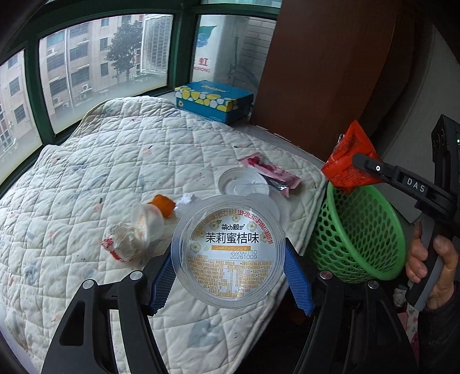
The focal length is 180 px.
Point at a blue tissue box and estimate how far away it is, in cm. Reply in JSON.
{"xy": [222, 103], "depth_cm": 44.4}
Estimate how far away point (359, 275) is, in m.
0.243
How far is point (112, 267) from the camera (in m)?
0.205
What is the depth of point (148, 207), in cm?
22.6
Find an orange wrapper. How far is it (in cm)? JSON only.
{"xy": [339, 169], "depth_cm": 20.3}
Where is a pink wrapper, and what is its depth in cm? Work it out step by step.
Position in the image: (256, 160)
Edges: (247, 156), (299, 183)
Span in pixels = sqrt((299 - 247)**2 + (183 - 156)**2) = 59 px
Actual span ~ 12.6 cm
Distance from the camera = focal length * actual span / span in pixels = 180 * 12.6 / 59 = 38.4 cm
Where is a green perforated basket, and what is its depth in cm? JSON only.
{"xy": [356, 240], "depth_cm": 42.3}
